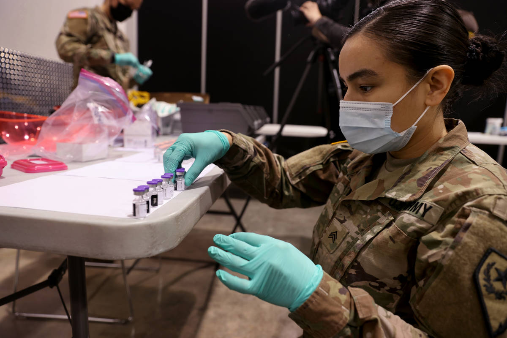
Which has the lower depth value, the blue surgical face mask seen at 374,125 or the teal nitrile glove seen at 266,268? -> The teal nitrile glove
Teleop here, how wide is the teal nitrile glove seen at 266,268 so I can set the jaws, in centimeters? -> ~9.3 cm
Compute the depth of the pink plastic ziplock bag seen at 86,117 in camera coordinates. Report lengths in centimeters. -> ~111.2 cm
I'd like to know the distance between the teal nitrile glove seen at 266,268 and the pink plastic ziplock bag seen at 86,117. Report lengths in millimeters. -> ~732 mm
